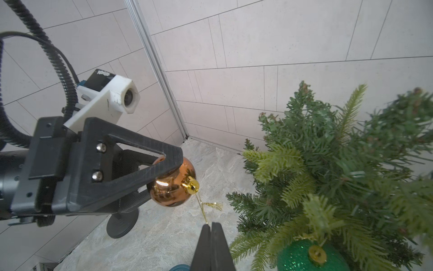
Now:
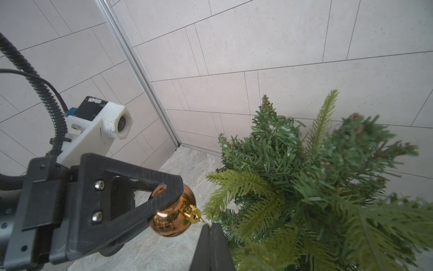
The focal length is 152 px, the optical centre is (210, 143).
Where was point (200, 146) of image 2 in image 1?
[208, 139]
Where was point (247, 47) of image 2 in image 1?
[269, 42]
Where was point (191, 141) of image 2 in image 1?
[200, 134]
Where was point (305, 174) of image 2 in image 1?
[349, 150]
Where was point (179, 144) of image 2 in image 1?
[187, 137]
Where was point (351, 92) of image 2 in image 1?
[371, 92]
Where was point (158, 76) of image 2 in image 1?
[174, 66]
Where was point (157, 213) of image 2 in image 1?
moved
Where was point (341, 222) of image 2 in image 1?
[380, 197]
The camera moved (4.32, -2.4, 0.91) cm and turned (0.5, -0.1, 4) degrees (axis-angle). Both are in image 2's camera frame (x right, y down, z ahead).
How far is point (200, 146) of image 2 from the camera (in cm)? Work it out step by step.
Same point in image 1: (208, 139)
Lens distortion: small
Without the rotation = (208, 139) rotated by (-0.5, 0.1, -4) degrees = (208, 140)
Disparity in x = 208 - 200 = 8 px, too small to triangulate
Depth by eye ≈ 78.2 cm
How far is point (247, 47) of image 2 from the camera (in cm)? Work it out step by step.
Same point in image 1: (269, 42)
Lens distortion: small, but non-square pixels can throw off triangulation
Depth by eye ≈ 37.3 cm
